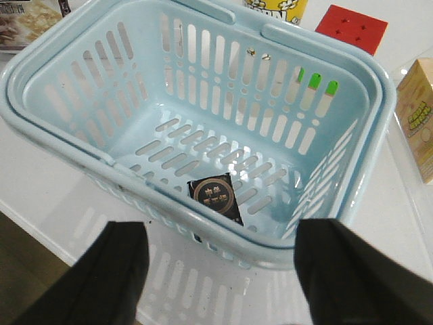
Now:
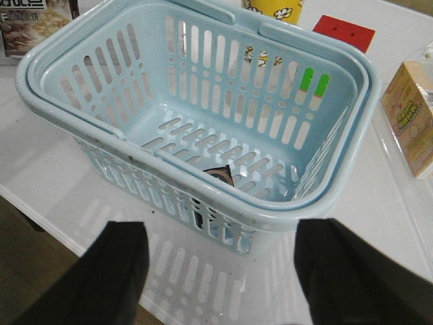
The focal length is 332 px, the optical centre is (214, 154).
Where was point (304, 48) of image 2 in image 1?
[311, 52]
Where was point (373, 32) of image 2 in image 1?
[385, 24]
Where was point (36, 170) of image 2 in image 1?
[27, 177]
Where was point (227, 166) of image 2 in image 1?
[227, 174]
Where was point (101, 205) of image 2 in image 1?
[96, 215]
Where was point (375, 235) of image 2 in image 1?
[382, 247]
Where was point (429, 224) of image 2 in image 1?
out of view
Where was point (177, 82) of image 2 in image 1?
[174, 81]
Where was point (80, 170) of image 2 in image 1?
[74, 176]
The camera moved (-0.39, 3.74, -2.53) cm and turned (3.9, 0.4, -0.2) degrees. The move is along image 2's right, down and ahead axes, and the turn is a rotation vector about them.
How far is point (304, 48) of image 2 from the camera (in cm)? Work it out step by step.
Match in image 1: (311, 52)
Lens distortion: small
Corrected for the turn = (311, 52) rotated by (-3.9, -0.4, 0.2) degrees = (307, 77)
Disparity in y = 77 − 48 = 29 px
Pixels from centre = 77 − 154 = -77 px
Depth = (focal length × move down − pixels from centre × move ahead) ÷ disparity = (332 × 3.74 − (-77) × (-2.53)) ÷ 29 = (1241.68 − 194.81) ÷ 29 = 1046.87 ÷ 29 = 36.1 cm
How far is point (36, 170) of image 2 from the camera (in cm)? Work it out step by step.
Match in image 1: (27, 177)
Lens distortion: small
Corrected for the turn = (27, 177) rotated by (-3.9, -0.4, 0.2) degrees = (22, 199)
Disparity in y = 199 − 170 = 29 px
Pixels from centre = 199 − 154 = 45 px
Depth = (focal length × move down − pixels from centre × move ahead) ÷ disparity = (332 × 3.74 − 45 × (-2.53)) ÷ 29 = (1241.68 − (-113.85)) ÷ 29 = 1355.53 ÷ 29 = 46.7 cm
